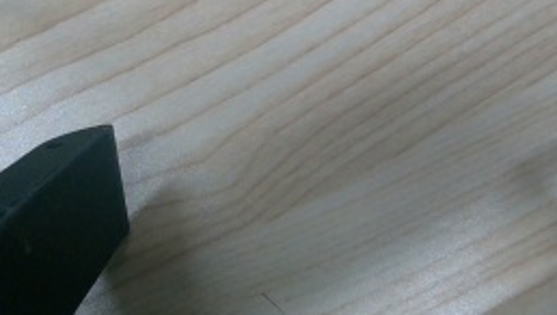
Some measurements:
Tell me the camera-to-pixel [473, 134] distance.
108 millimeters.
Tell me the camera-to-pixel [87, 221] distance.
78 millimeters.
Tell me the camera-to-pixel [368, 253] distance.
100 millimeters.
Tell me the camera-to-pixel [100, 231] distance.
82 millimeters.
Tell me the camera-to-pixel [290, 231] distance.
103 millimeters.
